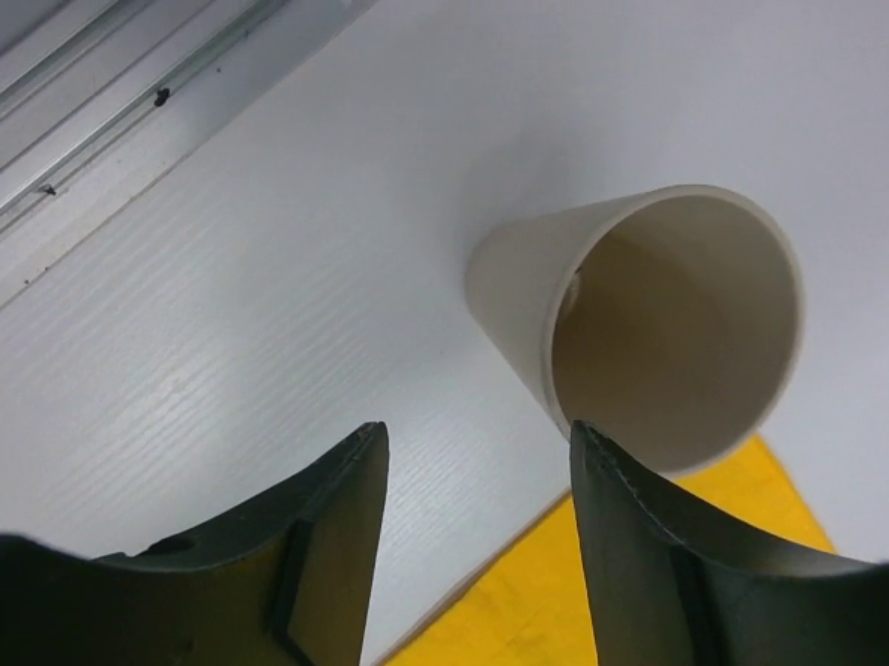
1. From the camera's view, which side of the rail located at (77, 134) should you push, left or right, to slide it away from the cup located at (661, 321)?
right
2. If the image were flipped left-to-right, on which side of the rail located at (77, 134) would the cup located at (661, 321) be, left or right?
left
3. If you slide a card upward over the picture from the bottom, which of the cup located at (661, 321) or the rail located at (77, 134) disappears later?
the rail
